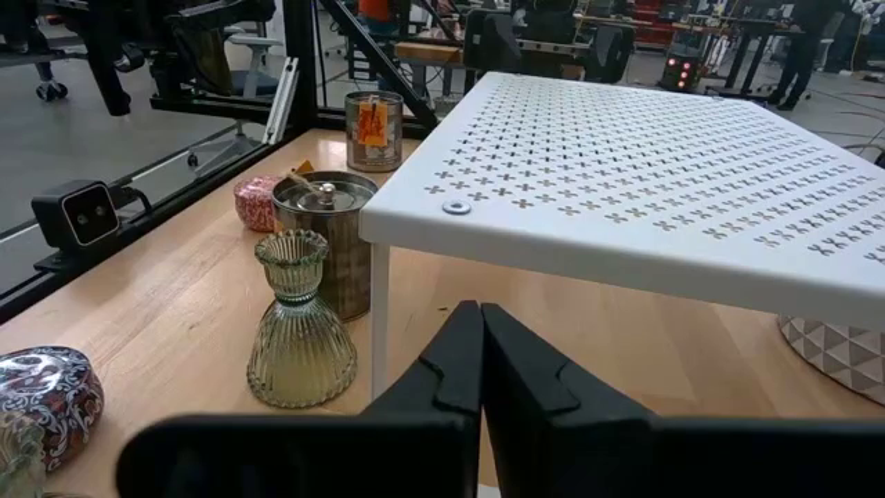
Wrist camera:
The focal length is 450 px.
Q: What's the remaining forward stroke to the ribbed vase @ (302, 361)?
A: About 12.4 centimeters.
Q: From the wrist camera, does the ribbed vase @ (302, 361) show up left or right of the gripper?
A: Pretty sure it's left.
